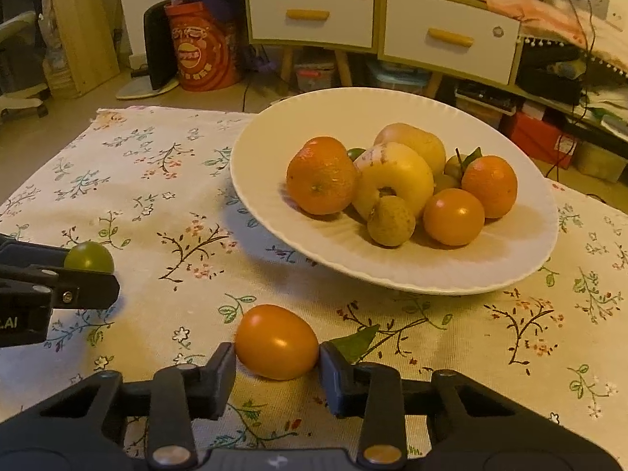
Which direction, as seen by the camera, would carry the leaf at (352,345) toward the green fruit at (85,256) rather than away from it: left or right?
a) right b) left
Answer: b)
After rotating the frame by 180°, which direction from the green fruit at (85,256), right or left, would you look to find the leaf?
a) left b) right
Answer: a)
